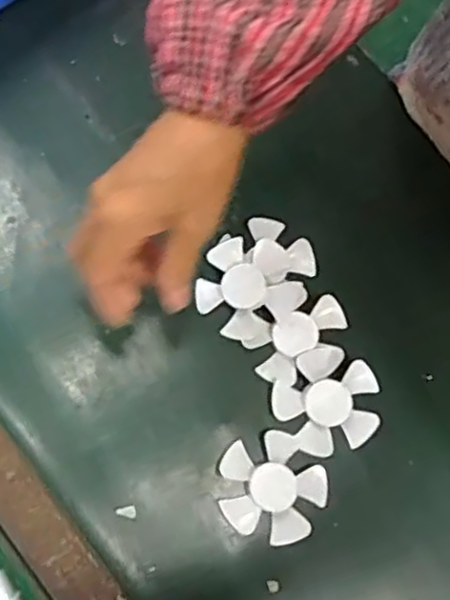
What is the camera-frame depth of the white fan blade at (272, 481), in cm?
45.2
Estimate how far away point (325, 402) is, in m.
0.458
